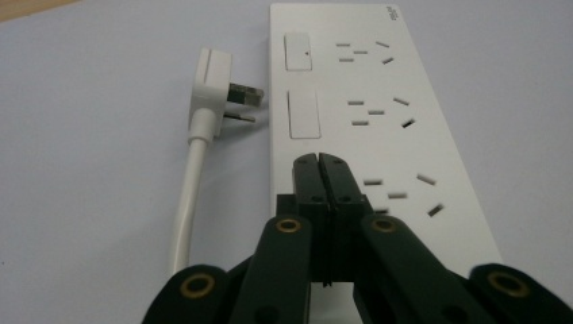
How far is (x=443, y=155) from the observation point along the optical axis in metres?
0.131

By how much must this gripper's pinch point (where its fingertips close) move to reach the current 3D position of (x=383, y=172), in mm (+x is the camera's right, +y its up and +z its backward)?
(31, 3, -11)

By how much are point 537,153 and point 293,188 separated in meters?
0.154

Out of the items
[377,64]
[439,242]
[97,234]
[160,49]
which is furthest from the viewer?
[160,49]

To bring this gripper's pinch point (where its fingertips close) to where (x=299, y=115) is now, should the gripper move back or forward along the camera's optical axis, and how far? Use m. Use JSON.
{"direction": "forward", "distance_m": 0.025}

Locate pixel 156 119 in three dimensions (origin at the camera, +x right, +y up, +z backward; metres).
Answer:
(-0.075, 0.024, -0.167)

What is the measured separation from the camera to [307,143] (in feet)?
0.429

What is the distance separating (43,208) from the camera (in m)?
0.138

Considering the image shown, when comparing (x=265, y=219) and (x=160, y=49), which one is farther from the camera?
(x=160, y=49)

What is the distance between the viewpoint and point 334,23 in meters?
0.176

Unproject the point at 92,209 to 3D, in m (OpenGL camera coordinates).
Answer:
(-0.092, -0.023, -0.138)

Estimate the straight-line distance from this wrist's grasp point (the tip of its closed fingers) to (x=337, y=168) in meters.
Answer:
0.021

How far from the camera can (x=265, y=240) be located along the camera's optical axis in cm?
6.6

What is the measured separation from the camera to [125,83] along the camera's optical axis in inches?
7.09

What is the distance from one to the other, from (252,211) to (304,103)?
5.8 centimetres

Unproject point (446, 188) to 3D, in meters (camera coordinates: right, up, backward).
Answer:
(0.067, -0.011, -0.122)

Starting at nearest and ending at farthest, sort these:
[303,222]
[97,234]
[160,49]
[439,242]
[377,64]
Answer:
[303,222] → [439,242] → [97,234] → [377,64] → [160,49]

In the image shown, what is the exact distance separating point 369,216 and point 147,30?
208 mm

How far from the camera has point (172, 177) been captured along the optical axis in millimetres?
148

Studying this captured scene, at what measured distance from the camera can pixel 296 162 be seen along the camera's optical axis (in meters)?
0.099

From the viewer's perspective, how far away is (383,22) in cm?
18.0

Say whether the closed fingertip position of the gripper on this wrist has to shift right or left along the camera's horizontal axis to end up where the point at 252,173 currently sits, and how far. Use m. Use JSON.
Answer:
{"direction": "left", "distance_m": 0.027}

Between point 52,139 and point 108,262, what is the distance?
81 millimetres

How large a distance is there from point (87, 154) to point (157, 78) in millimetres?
61

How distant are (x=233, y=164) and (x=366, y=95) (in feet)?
0.252

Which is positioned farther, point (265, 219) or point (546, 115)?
point (546, 115)
